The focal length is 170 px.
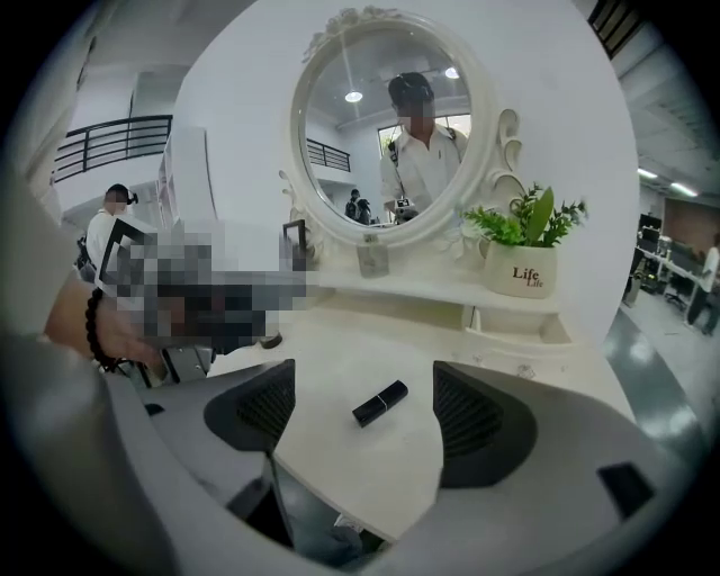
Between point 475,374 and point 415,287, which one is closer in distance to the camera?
point 475,374

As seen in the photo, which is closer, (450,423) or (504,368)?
(450,423)

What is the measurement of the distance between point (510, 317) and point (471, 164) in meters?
0.277

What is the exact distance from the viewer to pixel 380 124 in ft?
9.107

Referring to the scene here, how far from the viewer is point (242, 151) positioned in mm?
575

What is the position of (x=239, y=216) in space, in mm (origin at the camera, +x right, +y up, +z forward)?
(-661, 355, 767)

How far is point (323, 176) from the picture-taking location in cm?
383.6

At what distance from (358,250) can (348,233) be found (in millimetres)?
94

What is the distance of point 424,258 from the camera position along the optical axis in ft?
1.239

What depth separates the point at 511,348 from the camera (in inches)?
6.35

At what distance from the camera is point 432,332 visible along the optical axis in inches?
12.32

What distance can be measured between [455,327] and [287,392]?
1.071 ft

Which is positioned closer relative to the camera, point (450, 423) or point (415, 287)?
point (450, 423)

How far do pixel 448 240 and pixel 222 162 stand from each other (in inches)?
48.35

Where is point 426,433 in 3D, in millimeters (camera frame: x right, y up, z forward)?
(75, -176, 152)

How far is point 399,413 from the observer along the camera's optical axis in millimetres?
184

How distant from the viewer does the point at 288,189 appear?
477 mm

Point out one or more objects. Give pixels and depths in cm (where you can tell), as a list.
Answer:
- oval mirror (384, 135)
- tube (381, 404): 18.7 cm
